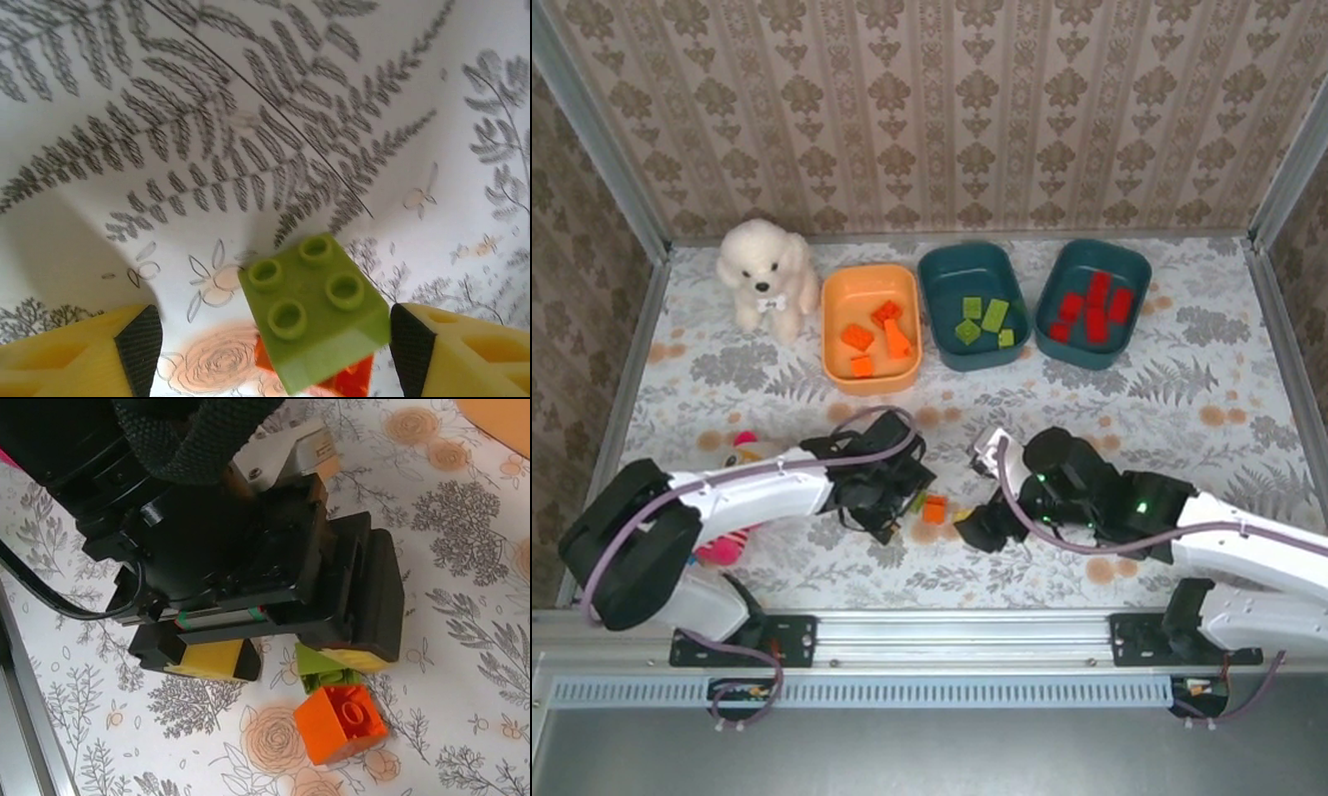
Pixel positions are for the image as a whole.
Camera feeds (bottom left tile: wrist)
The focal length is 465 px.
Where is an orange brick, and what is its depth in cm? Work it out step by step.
Pixel: (341, 722)
Endpoints: (301, 736), (375, 705)
Apparent span = sqrt((375 - 301)**2 + (736 - 705)**2) = 80 px
Physical span ~ 4.3 cm
Distance = focal length * physical span / apparent span = 465 * 4.3 / 80 = 25.0 cm
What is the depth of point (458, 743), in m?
0.242
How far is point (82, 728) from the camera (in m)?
0.281
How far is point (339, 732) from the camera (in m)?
0.223
